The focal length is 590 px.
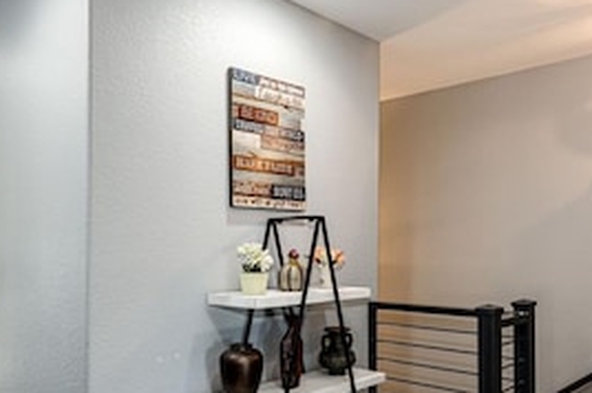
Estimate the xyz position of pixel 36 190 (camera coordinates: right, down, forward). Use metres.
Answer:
(-1.10, -0.01, 2.57)

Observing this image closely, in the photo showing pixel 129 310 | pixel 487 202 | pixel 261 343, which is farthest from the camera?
pixel 487 202

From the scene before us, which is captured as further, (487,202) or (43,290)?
(487,202)

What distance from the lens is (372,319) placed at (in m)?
3.38

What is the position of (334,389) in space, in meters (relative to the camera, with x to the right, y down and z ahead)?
(0.19, 0.91, 2.67)

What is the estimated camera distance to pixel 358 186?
11.2 feet

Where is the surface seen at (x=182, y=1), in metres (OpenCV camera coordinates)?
(-0.47, -0.81, 2.59)

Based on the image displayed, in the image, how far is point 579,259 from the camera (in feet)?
12.2

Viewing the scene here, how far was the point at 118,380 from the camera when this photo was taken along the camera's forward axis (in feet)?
7.34

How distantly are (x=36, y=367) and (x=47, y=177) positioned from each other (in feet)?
2.63

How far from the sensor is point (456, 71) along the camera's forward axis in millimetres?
4218

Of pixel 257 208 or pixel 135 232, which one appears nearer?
pixel 135 232

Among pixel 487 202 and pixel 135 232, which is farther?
pixel 487 202

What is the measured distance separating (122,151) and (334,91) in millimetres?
1374

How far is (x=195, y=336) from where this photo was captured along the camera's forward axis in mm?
2515

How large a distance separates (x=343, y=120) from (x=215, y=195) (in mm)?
1026

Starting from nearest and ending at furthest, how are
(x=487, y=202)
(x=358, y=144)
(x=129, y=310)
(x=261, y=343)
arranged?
(x=129, y=310) < (x=261, y=343) < (x=358, y=144) < (x=487, y=202)

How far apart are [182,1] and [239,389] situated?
1654mm

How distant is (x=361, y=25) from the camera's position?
3381mm

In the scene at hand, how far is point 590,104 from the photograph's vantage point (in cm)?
376

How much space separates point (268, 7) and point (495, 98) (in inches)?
80.9

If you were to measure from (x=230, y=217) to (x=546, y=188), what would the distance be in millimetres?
2346

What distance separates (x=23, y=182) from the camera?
2676 millimetres
